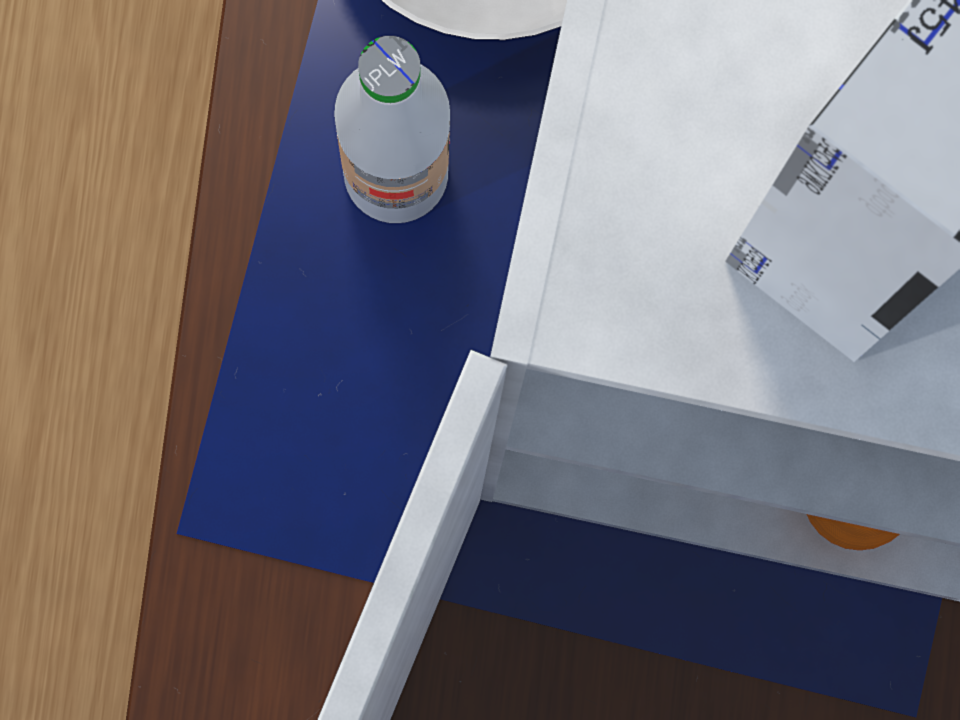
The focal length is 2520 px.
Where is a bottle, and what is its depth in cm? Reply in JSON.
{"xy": [393, 133], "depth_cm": 127.4}
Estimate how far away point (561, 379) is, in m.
1.154
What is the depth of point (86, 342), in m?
2.102
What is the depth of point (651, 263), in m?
0.899
